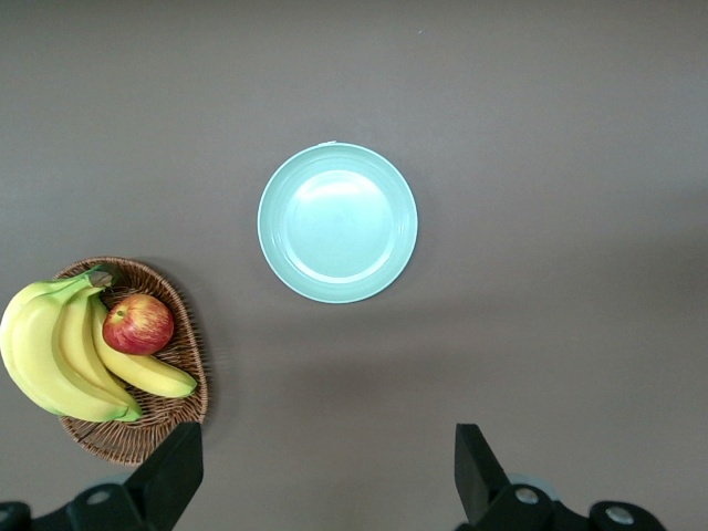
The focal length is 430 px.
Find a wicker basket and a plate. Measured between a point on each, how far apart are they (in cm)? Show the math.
Wicker basket: pixel (122, 443), depth ≈ 57.6 cm
Plate: pixel (337, 215), depth ≈ 54.7 cm
Difference in the image plane ≈ 42.3 cm
Depth difference = 57.6 − 54.7 = 2.9 cm
Distance = √(difference in the image plane² + depth difference²) = √(42.3² + 2.9²) = 42.4 cm
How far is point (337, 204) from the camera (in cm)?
54.5
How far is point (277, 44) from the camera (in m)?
0.53
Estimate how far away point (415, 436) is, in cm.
58.0
